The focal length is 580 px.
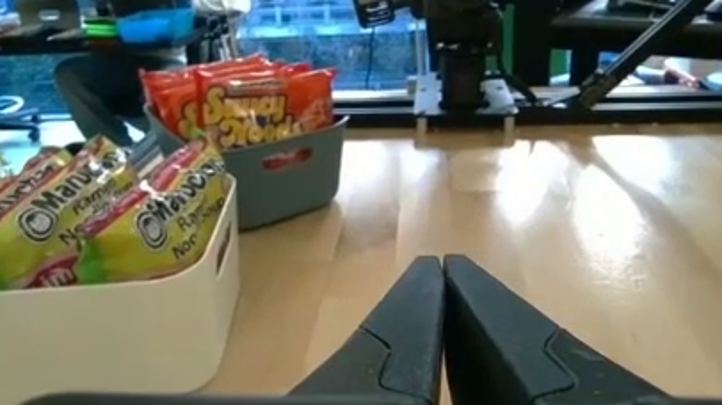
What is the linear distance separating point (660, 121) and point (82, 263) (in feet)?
2.20

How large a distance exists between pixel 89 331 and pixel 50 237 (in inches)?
2.17

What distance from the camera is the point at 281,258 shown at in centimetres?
46.4

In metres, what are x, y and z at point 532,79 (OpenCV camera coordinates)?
(0.329, -0.237, 1.080)

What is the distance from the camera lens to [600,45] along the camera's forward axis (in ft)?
3.38

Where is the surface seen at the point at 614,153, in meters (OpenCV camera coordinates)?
(0.280, -0.054, 0.623)

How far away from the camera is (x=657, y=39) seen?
65.1 cm

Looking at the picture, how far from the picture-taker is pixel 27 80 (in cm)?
349.0

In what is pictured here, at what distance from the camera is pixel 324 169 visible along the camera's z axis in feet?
1.70

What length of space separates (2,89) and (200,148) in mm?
3811

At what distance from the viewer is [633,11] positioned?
1023mm

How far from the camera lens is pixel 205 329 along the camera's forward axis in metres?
0.33

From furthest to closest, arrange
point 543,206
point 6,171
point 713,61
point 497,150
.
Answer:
1. point 713,61
2. point 497,150
3. point 543,206
4. point 6,171

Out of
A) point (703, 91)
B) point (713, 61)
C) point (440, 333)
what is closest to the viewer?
point (440, 333)

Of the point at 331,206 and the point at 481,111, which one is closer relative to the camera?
the point at 331,206

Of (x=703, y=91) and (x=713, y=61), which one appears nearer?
(x=703, y=91)

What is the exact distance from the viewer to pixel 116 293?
0.29m

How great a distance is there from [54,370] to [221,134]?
23.0cm

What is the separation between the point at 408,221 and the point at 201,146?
0.20 m

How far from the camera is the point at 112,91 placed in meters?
2.42

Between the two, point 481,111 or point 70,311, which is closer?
point 70,311

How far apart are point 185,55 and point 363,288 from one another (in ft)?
6.78

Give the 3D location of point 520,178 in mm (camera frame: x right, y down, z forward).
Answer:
(161, -25, 578)
